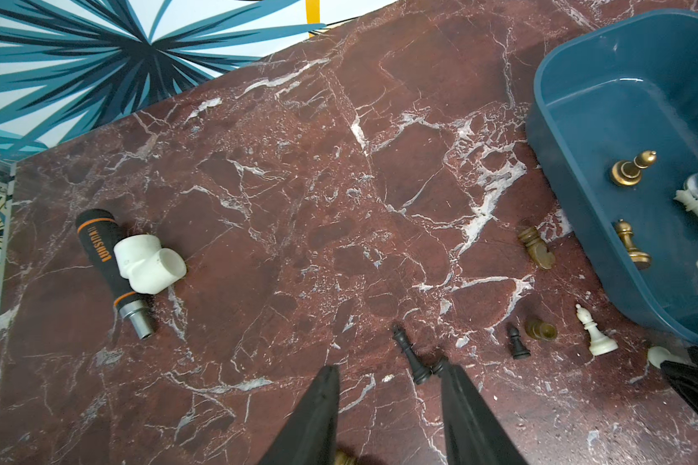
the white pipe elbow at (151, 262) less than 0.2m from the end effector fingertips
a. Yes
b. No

b.

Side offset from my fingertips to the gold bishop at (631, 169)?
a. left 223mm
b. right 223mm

b.

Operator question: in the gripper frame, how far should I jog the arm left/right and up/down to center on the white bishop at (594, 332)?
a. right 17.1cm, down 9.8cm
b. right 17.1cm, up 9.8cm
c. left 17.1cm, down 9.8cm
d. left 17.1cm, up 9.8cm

a.

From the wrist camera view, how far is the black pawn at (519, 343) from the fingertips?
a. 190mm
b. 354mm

a.

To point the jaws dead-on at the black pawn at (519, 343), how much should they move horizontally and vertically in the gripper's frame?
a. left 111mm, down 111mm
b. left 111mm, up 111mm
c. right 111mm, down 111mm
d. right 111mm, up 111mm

c.

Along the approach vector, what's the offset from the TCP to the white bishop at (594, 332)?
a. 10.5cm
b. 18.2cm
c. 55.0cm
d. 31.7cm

a.

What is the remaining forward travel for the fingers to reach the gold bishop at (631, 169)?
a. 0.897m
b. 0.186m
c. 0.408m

b.

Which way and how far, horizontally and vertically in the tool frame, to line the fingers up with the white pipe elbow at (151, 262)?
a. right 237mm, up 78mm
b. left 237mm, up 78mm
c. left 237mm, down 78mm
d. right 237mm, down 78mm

c.

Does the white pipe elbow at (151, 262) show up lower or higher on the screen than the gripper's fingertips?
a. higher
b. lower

a.

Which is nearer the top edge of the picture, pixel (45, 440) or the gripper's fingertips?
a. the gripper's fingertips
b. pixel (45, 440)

a.

